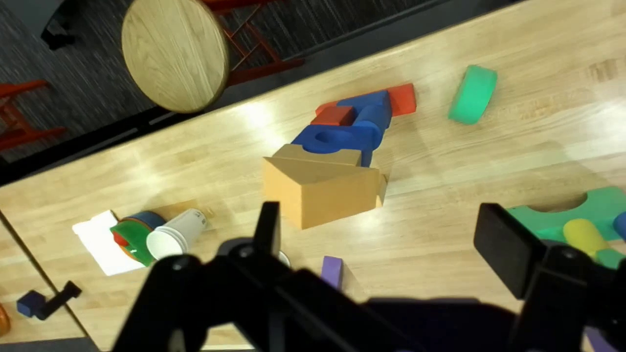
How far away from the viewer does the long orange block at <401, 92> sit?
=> 0.52 m
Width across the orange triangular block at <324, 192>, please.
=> 0.05 m
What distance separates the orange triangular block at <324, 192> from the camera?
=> 0.27 m
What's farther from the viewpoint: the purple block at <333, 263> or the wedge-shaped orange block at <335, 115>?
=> the purple block
